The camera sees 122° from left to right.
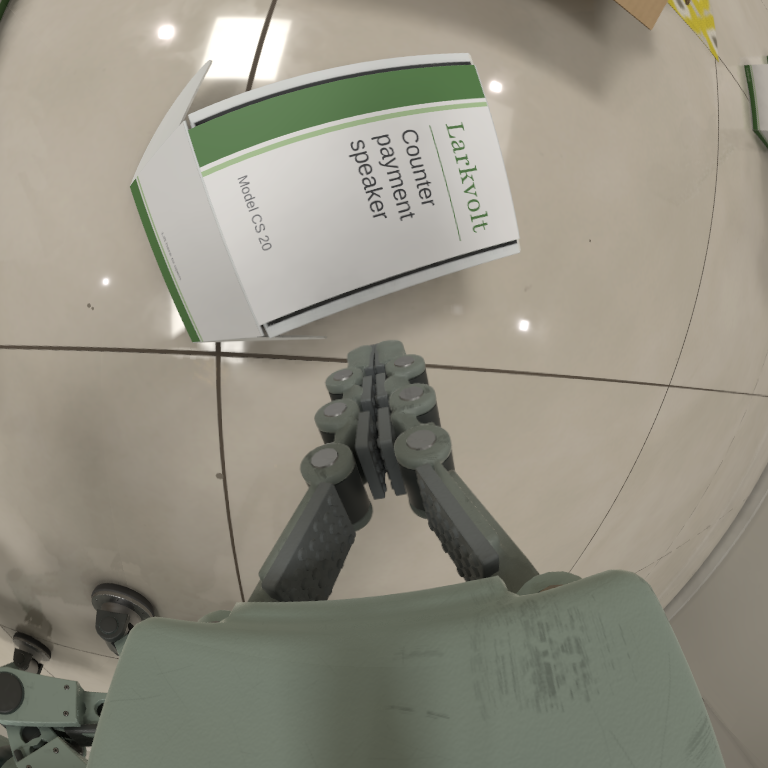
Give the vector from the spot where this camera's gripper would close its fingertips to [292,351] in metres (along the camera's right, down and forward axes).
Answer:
(-0.070, -0.025, 0.124)

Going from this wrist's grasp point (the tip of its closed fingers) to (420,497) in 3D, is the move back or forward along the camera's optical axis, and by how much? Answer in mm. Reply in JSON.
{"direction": "back", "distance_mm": 57}

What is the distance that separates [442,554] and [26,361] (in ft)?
1.685

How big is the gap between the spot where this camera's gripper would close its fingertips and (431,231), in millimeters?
87

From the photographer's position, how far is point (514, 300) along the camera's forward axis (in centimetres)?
30.6

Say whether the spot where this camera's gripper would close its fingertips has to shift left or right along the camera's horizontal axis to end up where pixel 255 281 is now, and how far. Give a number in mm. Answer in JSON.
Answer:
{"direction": "left", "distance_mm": 61}

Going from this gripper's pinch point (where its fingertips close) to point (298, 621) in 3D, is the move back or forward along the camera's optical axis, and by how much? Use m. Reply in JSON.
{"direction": "back", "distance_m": 0.106}

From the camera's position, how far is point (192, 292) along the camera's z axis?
190 millimetres

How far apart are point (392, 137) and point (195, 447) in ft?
0.917

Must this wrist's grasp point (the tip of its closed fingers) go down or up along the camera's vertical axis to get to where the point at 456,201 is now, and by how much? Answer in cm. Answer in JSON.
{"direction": "up", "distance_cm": 9.6}

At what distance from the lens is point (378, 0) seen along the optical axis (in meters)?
0.166

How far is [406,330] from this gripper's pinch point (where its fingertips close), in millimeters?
149

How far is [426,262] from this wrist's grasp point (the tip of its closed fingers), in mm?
75

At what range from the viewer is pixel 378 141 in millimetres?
149

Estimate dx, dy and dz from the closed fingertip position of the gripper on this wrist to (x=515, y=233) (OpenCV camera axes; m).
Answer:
(0.078, -0.087, 0.037)

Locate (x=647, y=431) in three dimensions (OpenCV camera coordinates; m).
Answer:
(0.421, 0.076, 0.466)

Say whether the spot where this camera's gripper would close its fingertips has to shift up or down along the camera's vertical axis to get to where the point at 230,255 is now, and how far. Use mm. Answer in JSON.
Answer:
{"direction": "up", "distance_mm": 61}

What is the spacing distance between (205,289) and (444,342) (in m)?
0.197

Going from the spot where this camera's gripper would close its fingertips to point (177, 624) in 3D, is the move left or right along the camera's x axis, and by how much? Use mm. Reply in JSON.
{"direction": "left", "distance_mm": 31}

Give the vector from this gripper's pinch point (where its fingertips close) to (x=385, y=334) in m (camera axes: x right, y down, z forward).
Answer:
(0.003, -0.039, 0.138)
